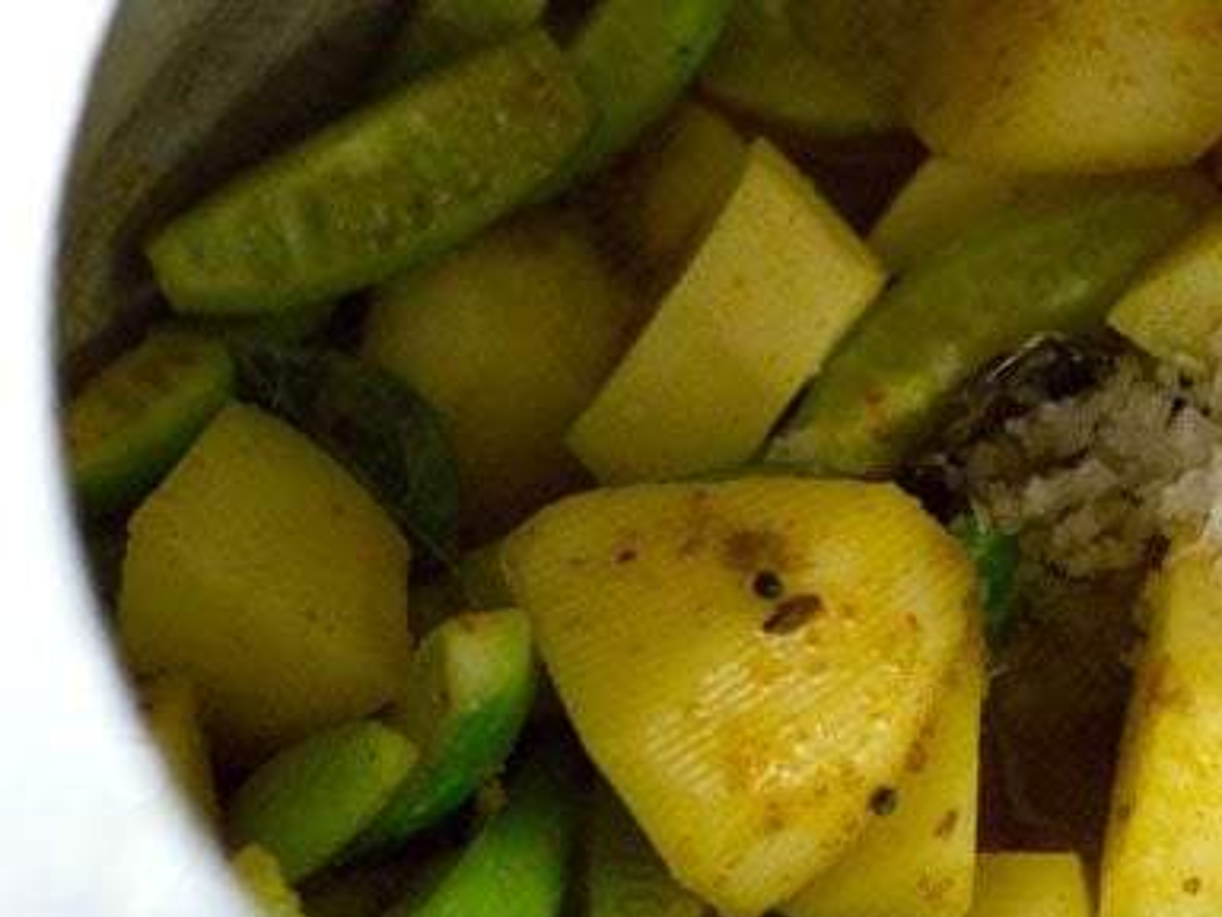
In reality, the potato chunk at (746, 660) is 3.5 centimetres wide.
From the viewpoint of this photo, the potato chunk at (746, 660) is 30.7 centimetres away.
